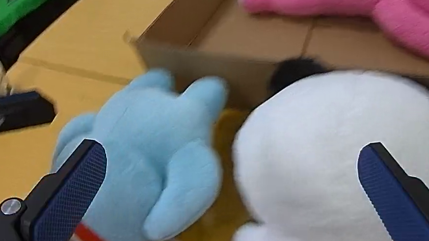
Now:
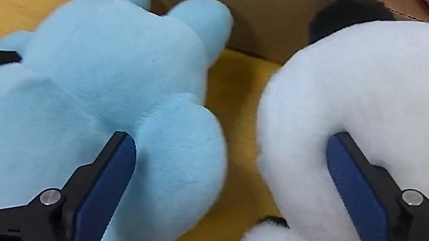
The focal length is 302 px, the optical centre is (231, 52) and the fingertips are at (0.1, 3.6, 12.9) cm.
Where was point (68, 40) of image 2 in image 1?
[119, 116]
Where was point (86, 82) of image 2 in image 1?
[134, 140]
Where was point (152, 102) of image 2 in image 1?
[175, 147]
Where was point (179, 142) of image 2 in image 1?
[187, 168]
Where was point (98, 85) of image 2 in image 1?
[141, 142]
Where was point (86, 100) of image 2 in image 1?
[135, 150]
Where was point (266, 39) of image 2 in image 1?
[253, 97]
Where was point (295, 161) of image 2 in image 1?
[250, 181]
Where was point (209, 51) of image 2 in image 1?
[212, 112]
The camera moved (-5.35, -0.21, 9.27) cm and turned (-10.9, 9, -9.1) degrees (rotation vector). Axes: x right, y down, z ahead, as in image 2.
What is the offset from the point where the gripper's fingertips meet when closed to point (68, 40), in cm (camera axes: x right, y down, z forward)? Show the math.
In image 1: (119, 116)
Lens distortion: too large to triangulate
Estimated depth ≈ 13.9 cm
Right of the camera ≈ -8.3 cm
Down from the camera ≈ -0.6 cm
From the fingertips = (right, down, depth) - fingertips = (-8.3, -0.6, 13.9) - (0.1, 3.6, 12.9) = (-8.4, -4.2, 1.0) cm
Between the fingers? no
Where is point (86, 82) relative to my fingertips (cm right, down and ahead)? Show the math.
In image 1: (134, 140)
Lens distortion: too large to triangulate
Estimated depth ≈ 12.9 cm
Right of the camera ≈ -6.7 cm
Down from the camera ≈ 1.4 cm
From the fingertips = (right, down, depth) - fingertips = (-6.7, 1.4, 12.9) - (0.1, 3.6, 12.9) = (-6.8, -2.2, 0.0) cm
Between the fingers? no
